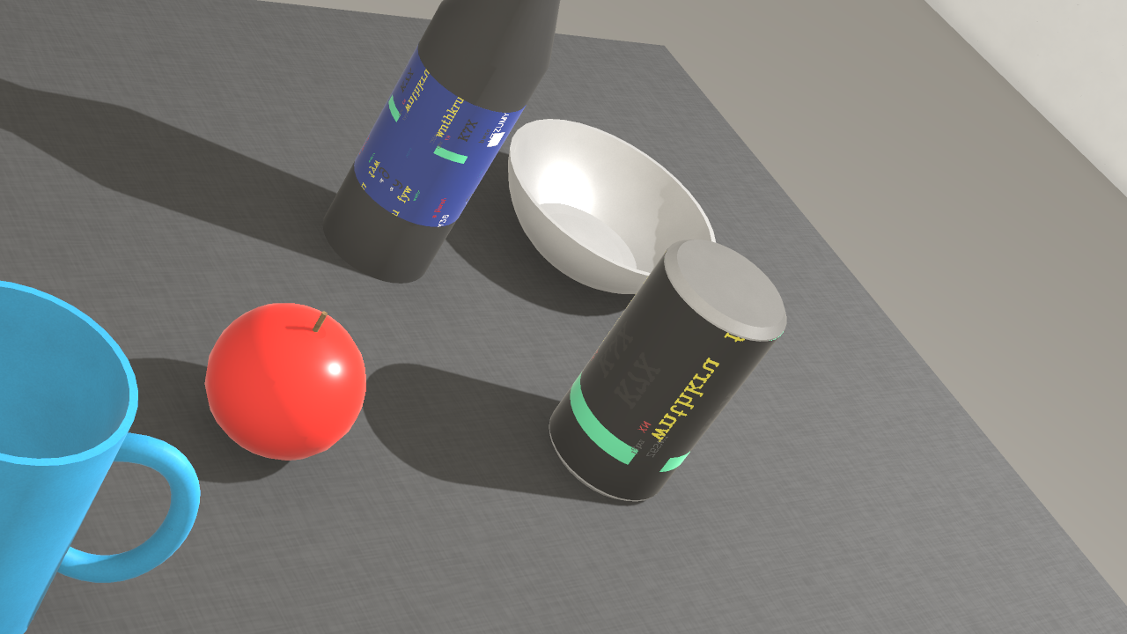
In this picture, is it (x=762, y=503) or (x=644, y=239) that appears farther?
(x=644, y=239)

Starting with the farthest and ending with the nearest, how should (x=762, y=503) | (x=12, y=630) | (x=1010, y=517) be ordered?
(x=1010, y=517) → (x=762, y=503) → (x=12, y=630)

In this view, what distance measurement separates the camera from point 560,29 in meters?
3.184

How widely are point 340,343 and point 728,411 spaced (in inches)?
11.55

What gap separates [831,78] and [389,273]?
2896 mm

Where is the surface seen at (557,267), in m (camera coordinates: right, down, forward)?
(-0.003, -0.027, 0.954)

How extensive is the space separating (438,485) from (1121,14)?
355.7 centimetres

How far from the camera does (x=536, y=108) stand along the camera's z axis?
1097 millimetres

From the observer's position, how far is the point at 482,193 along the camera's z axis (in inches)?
39.00

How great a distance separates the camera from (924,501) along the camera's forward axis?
3.225 feet

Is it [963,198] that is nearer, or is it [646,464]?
[646,464]

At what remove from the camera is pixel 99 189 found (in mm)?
823

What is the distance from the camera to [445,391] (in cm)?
84.1

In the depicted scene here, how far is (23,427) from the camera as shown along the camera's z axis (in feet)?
2.045

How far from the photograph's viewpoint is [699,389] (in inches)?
31.35

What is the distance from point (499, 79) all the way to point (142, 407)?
0.738ft

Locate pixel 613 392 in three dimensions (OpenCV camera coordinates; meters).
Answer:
(0.023, 0.035, 0.812)

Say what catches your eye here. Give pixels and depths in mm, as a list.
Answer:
- can (666, 369): 793 mm
- mug (62, 416): 613 mm
